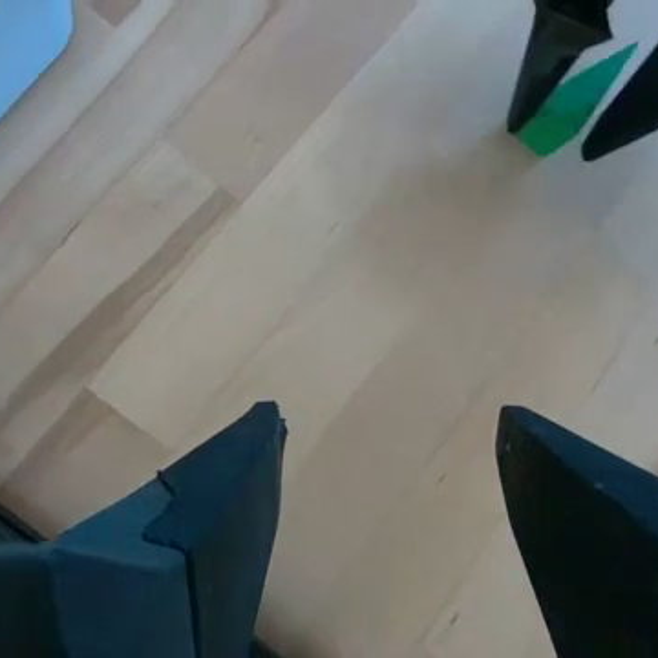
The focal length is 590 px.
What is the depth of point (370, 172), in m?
0.281
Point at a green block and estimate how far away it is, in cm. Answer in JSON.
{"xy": [560, 119], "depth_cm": 26.5}
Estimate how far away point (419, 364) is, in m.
0.279
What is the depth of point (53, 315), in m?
0.252
